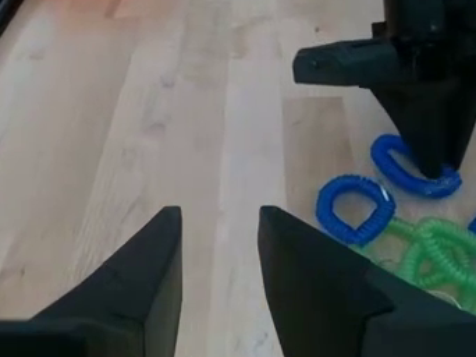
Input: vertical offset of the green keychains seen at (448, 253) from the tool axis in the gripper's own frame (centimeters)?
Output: 8.7 down
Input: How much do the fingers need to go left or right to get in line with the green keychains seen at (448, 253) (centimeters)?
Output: 14.2 to the right
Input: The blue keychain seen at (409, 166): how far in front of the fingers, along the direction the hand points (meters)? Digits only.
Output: 0.187
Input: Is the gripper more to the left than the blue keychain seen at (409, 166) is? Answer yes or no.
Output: Yes.
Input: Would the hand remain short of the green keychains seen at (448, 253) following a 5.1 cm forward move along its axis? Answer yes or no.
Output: Yes.
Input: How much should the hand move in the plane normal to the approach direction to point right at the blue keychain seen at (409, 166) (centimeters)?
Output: 15.1 to the right; 6.5 down
